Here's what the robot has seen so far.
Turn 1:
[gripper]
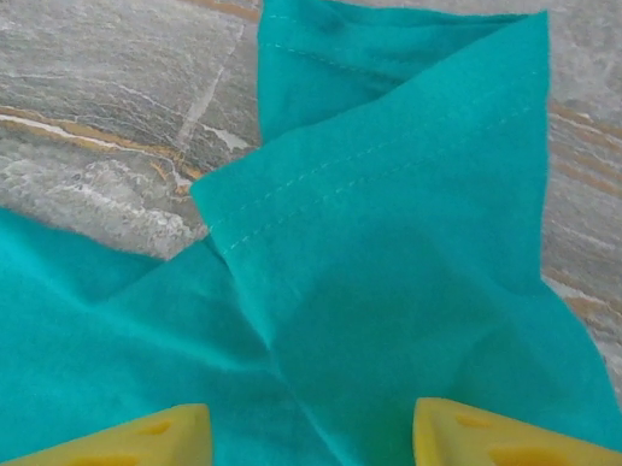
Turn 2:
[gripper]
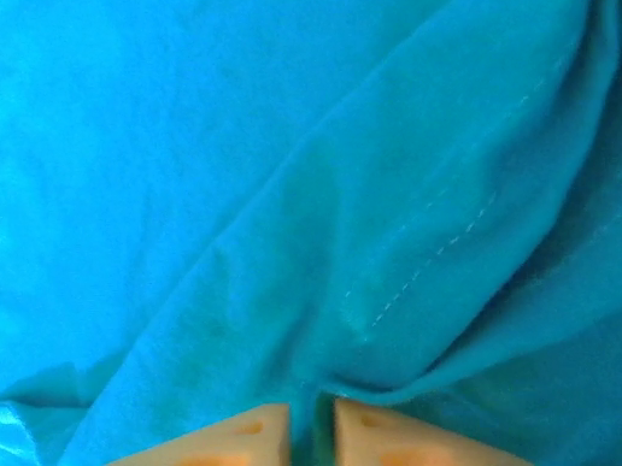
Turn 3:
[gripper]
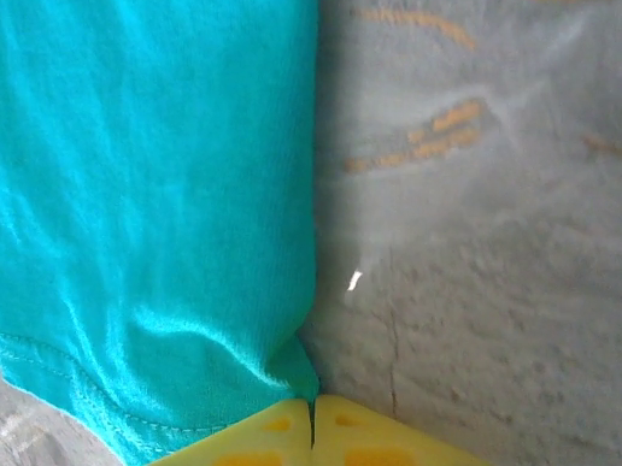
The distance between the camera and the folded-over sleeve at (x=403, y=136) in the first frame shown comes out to 0.11 m.
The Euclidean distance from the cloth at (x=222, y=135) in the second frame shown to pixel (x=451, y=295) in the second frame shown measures 0.06 m.
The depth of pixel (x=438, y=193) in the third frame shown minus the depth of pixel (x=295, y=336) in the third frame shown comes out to -0.02 m.
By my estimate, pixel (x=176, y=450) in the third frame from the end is 0.07 m from the camera.
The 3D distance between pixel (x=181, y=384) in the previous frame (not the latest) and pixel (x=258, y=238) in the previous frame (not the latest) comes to 0.04 m.
